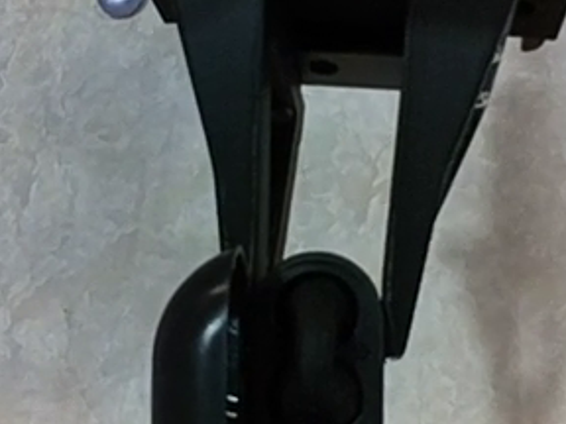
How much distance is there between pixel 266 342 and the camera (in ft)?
0.38

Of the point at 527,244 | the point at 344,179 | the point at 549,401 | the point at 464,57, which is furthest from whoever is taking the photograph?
the point at 344,179

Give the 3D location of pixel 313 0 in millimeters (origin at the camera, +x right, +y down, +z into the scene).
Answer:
(7, -47, 145)

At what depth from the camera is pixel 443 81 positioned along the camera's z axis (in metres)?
0.12

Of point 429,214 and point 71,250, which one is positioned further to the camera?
point 71,250

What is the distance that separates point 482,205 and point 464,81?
380 millimetres

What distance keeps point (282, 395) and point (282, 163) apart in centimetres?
5.9

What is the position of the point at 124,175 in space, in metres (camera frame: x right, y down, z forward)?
(-0.133, -0.030, 0.553)

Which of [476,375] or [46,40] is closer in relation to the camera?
[476,375]

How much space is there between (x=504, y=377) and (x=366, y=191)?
17.1 cm

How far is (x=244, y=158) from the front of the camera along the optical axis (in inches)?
4.88

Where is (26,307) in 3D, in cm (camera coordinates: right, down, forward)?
(-21.5, 8.0, 53.1)

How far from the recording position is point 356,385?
112mm

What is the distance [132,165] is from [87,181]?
0.04 m

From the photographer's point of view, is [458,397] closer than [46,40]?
Yes

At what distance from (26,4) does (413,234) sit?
25.62 inches

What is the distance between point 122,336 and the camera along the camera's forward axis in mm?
504

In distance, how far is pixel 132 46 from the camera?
59.9 cm

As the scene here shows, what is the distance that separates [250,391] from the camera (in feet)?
0.36

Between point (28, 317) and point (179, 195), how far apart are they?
0.16 m

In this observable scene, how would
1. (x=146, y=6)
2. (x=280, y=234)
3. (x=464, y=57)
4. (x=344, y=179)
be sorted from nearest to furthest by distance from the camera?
(x=464, y=57)
(x=280, y=234)
(x=344, y=179)
(x=146, y=6)

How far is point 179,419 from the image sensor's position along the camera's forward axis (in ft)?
0.33

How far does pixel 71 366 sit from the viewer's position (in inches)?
19.88
